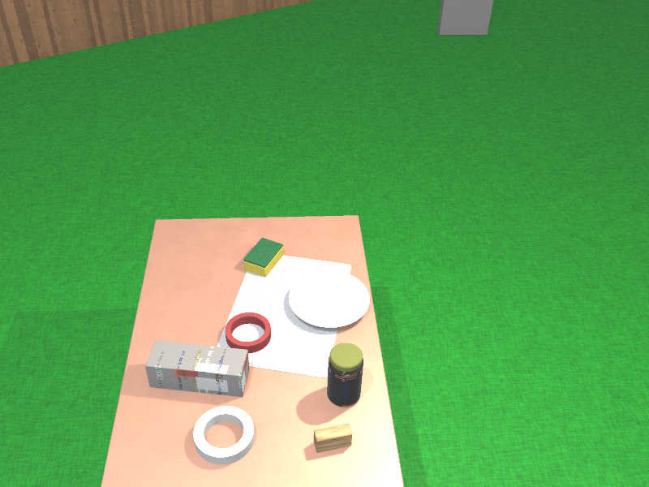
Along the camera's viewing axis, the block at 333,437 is 1.25 m out.
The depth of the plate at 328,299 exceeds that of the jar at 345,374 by 0.30 m.
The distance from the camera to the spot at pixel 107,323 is 2.38 m.
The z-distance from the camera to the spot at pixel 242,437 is 1.26 m.
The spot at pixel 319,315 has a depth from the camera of 1.54 m.
